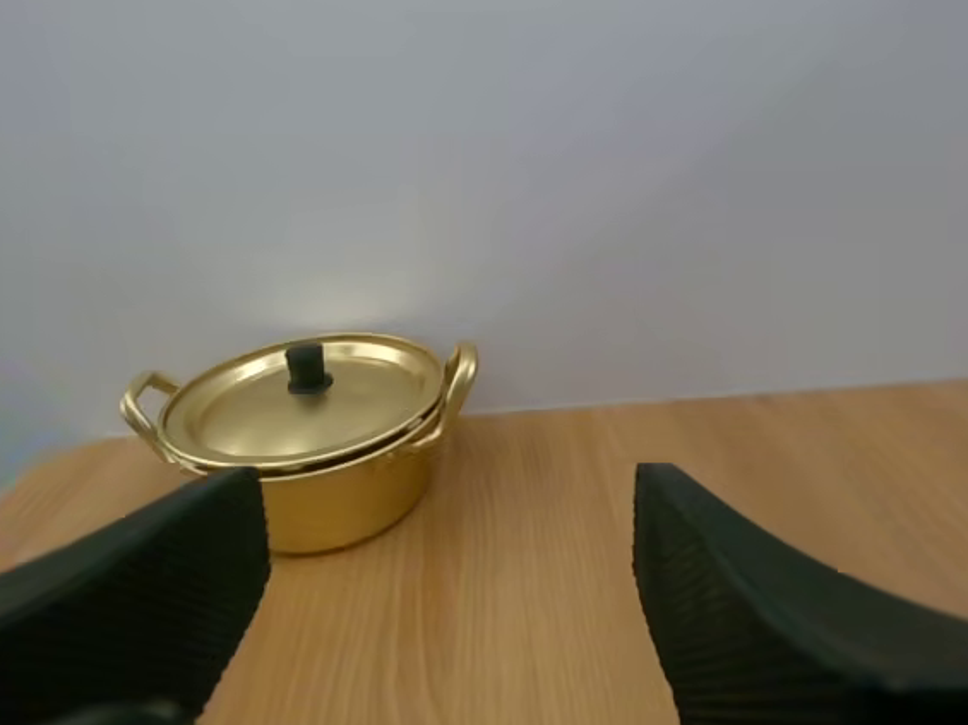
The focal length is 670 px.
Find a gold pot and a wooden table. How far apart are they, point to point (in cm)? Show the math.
Gold pot: at (310, 470), depth: about 34.4 cm
Wooden table: at (818, 427), depth: about 47.4 cm
Difference in the image plane: about 32.1 cm
Depth difference = 47.4 - 34.4 = 13.0 cm
Straight-line distance = sqrt(difference in the image plane^2 + depth difference^2) = sqrt(32.1^2 + 13.0^2) = 34.6 cm
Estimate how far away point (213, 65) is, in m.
0.415
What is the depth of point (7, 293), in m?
0.474
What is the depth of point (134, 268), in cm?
47.0
